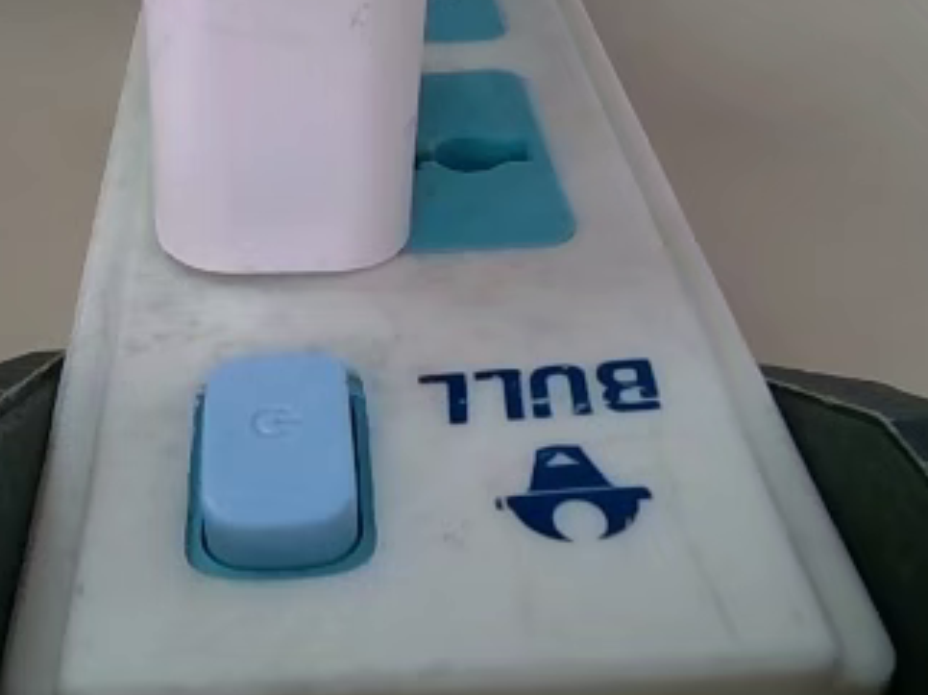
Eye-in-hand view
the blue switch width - 1 cm
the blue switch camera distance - 8 cm
